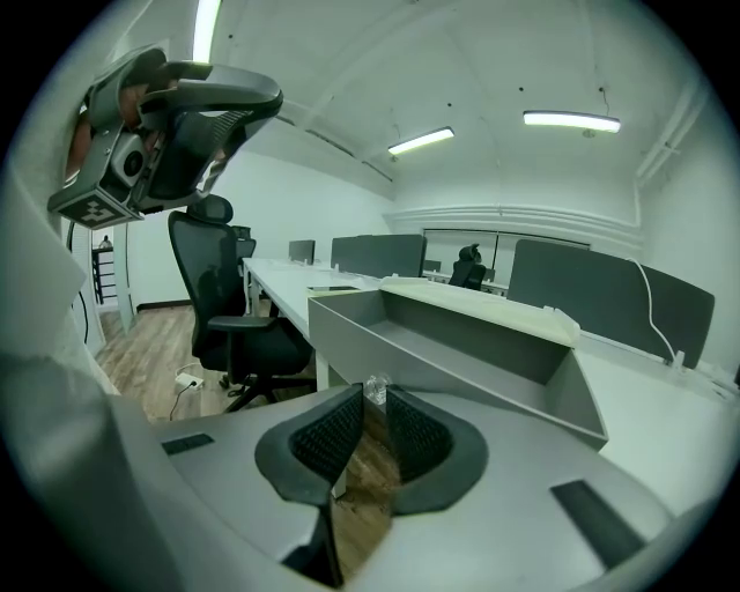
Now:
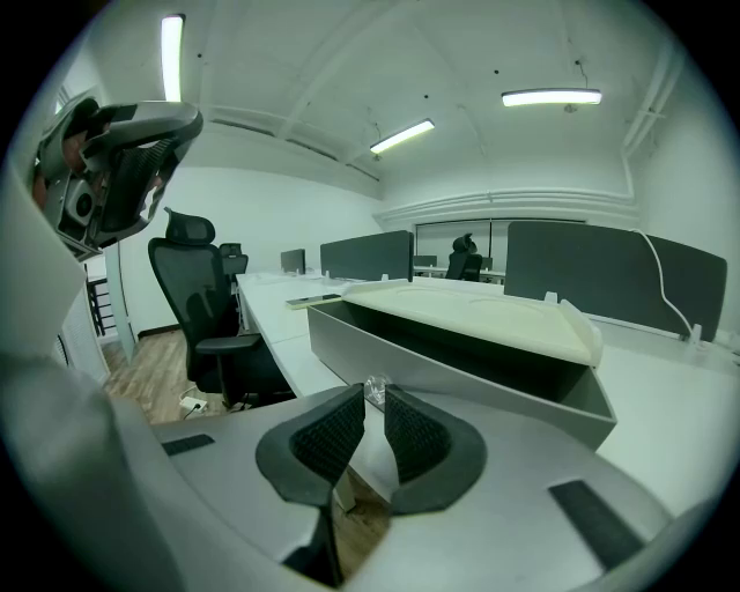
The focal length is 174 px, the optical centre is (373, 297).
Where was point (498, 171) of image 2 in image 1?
[511, 186]
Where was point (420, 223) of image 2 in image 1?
[428, 228]
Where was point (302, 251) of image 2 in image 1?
[312, 242]
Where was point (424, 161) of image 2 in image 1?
[440, 167]
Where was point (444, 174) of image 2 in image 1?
[458, 182]
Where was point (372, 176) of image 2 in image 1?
[387, 176]
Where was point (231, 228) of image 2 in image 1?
[244, 211]
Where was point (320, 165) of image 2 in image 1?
[337, 160]
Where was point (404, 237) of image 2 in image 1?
[418, 240]
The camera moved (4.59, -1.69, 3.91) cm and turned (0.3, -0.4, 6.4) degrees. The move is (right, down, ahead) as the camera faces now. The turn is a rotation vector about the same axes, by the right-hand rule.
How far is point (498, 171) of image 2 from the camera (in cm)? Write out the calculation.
Match in image 1: (511, 186)
Lens distortion: too large to triangulate
Depth by eye ≈ 231.6 cm
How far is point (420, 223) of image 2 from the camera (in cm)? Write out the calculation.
Match in image 1: (428, 228)
Lens distortion: small
Without the rotation = (428, 228) rotated by (-0.3, 0.4, -6.4) degrees = (421, 223)
Shift in x = 421 - 420 = 1 px, too small to triangulate
Depth by eye ≈ 411.6 cm
